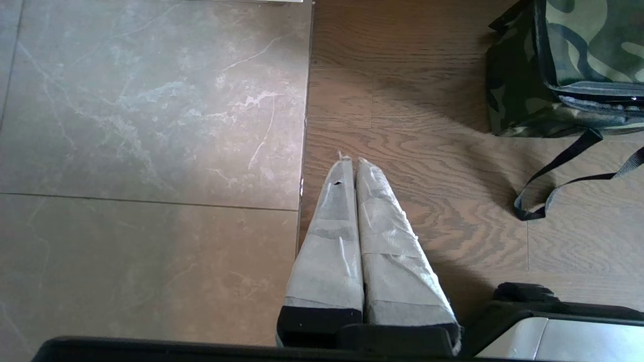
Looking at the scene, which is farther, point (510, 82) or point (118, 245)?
point (118, 245)

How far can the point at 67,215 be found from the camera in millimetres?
610

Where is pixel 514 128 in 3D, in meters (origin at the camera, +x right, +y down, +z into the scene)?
(0.335, -0.106, 0.574)

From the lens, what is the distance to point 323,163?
62.4 centimetres

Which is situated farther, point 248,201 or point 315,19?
point 315,19

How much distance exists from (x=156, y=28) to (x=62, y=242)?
0.46m

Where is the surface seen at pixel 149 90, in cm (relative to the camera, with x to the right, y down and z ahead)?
(-35.6, -19.5, 63.7)

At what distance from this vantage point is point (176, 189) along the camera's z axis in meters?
0.61

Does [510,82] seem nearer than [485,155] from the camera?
Yes

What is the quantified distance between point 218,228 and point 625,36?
0.72 m

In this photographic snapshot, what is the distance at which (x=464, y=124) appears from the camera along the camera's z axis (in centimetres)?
63.5

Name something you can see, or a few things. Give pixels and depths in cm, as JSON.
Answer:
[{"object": "bag", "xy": [578, 60], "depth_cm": 47.6}]

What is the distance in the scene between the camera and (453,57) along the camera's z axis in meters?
0.65

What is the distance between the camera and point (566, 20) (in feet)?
1.55

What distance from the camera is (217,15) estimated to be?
2.168 ft

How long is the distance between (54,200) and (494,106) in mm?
869

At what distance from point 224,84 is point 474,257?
59.3 centimetres

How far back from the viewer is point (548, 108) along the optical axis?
0.48 metres
